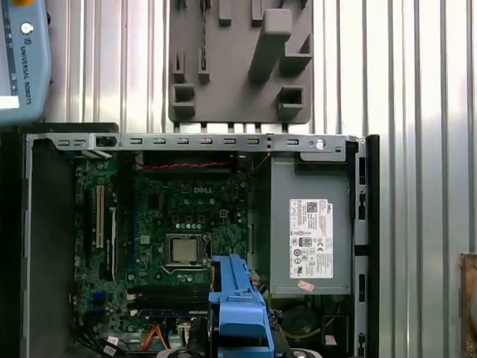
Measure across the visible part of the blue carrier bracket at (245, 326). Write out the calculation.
Actual size ≈ 2.0 cm
Endpoints: (219, 329), (269, 325)
Size in the image = √((269 - 219)² + (329 - 325)²) = 50 px
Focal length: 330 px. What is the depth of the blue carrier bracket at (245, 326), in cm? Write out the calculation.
Depth = focal length × actual size / size in the image = 330 × 2.0 / 50 = 13.2 cm
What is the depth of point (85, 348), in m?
0.449
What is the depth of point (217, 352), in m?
0.126
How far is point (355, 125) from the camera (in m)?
0.483
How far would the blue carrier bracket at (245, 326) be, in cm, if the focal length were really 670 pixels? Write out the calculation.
Depth = focal length × actual size / size in the image = 670 × 2.0 / 50 = 26.8 cm
